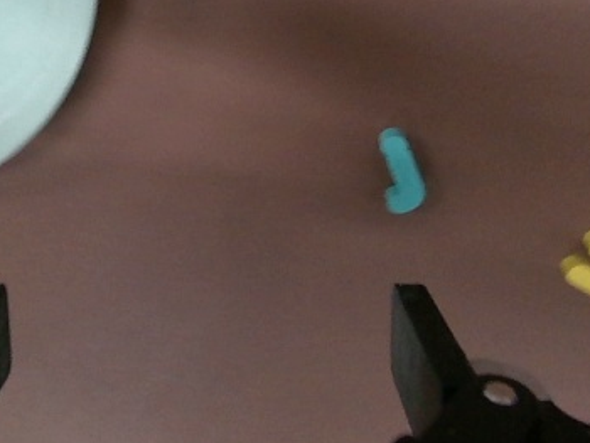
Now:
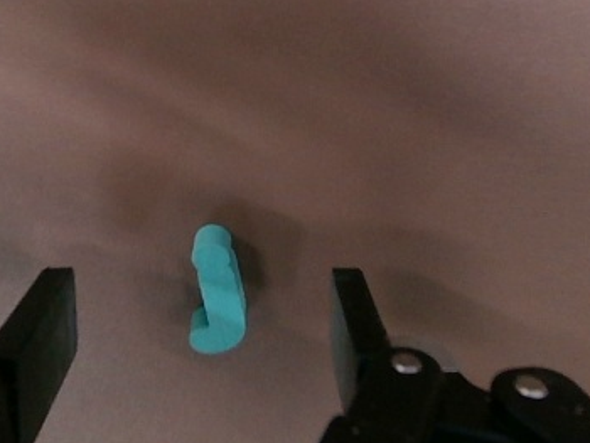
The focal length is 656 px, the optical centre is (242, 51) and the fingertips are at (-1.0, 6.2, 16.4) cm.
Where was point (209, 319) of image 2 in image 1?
[398, 190]
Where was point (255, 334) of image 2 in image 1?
[432, 197]
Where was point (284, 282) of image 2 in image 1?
[448, 163]
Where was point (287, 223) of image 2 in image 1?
[442, 125]
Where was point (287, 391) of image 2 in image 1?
[464, 237]
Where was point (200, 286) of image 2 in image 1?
[388, 168]
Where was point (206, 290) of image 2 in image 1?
[393, 170]
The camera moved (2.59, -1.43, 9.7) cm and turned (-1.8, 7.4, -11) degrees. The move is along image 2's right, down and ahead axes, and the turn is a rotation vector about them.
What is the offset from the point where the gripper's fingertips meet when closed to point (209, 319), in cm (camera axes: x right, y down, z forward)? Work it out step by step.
In image 1: (398, 190)
Lens distortion: small
With the camera's turn undone = (398, 190) rotated by (1.8, -7.4, 11) degrees = (284, 185)
Disparity in y = 185 − 319 = -134 px
Pixels from centre = 185 − 51 = 134 px
Depth = (focal length × move down − pixels from centre × move ahead) / disparity = (656 × (-1.43) − 134 × 9.7) / (-134) = (-938.08 − 1299.8) / (-134) = -2237.88 / (-134) = 16.7 cm
Right of the camera = (x − centre x) × depth / focal length = (209 − 242) × 16.7 / 656 = -0.8 cm
Down from the camera = (y − centre y) × depth / focal length = (319 − 51) × 16.7 / 656 = 6.8 cm
From the fingertips = (right, down, depth) − fingertips = (-0.8, 6.8, 16.7) − (-1.0, 6.2, 16.4) = (0.2, 0.6, 0.3) cm
Between the fingers? yes
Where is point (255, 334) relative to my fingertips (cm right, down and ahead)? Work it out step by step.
In image 1: (432, 197)
Lens distortion: small
With the camera's turn undone = (432, 197) rotated by (1.8, -7.4, 11) degrees = (314, 197)
Disparity in y = 197 − 334 = -137 px
Pixels from centre = 197 − 51 = 146 px
Depth = (focal length × move down − pixels from centre × move ahead) / disparity = (656 × (-1.43) − 146 × 9.7) / (-137) = (-938.08 − 1416.2) / (-137) = -2354.28 / (-137) = 17.2 cm
Right of the camera = (x − centre x) × depth / focal length = (255 − 242) × 17.2 / 656 = 0.3 cm
Down from the camera = (y − centre y) × depth / focal length = (334 − 51) × 17.2 / 656 = 7.4 cm
From the fingertips = (right, down, depth) − fingertips = (0.3, 7.4, 17.2) − (-1.0, 6.2, 16.4) = (1.3, 1.2, 0.8) cm
Between the fingers? maybe
